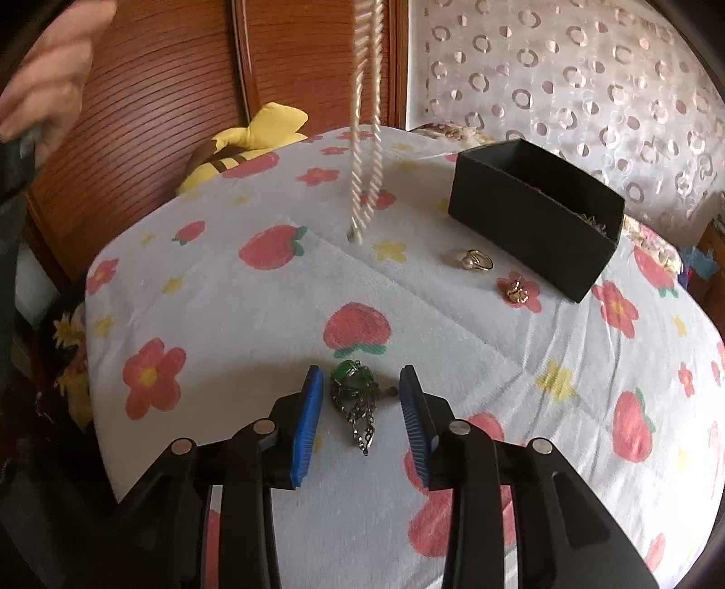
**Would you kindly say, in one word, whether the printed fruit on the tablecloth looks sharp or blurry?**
Sharp

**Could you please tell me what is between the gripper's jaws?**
A small piece of jewelry with a green part

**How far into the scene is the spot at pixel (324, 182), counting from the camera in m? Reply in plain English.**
0.26 m from the camera.

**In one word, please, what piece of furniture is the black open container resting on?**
Table

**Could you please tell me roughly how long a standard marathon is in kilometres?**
About 42 kilometres

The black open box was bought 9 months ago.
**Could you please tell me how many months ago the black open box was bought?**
The black open box was bought 9 months ago.

